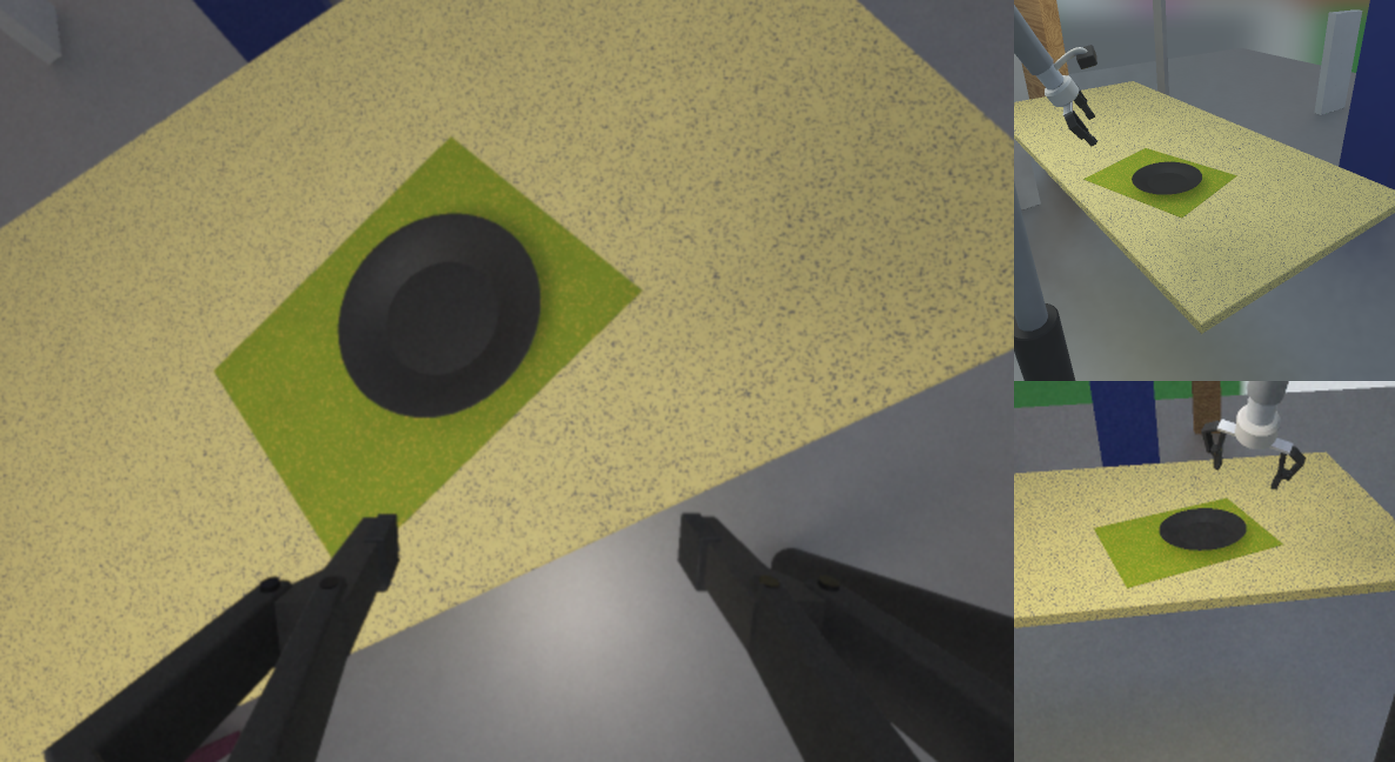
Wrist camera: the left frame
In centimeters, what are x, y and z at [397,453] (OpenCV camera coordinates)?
(-10.7, 7.0, 44.4)

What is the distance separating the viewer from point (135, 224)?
2.067 ft

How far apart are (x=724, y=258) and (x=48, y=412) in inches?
32.18

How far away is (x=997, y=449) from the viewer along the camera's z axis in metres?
0.905

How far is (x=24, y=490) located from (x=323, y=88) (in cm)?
63.0

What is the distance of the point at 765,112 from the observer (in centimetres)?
43.1

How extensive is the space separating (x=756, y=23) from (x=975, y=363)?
0.381 meters

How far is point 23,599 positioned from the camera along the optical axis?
20.60 inches

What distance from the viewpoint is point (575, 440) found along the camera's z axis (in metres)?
0.404

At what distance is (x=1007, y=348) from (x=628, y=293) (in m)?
0.281

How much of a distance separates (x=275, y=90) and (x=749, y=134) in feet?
1.979

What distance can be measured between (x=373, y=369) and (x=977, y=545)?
117.6 cm

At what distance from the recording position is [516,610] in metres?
1.069

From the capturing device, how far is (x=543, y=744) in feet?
3.249

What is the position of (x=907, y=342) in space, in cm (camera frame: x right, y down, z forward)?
(31.5, -3.0, 35.5)

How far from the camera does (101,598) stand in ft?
1.626

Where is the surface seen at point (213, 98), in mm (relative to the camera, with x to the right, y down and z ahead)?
(-423, -406, 653)

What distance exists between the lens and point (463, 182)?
0.501m
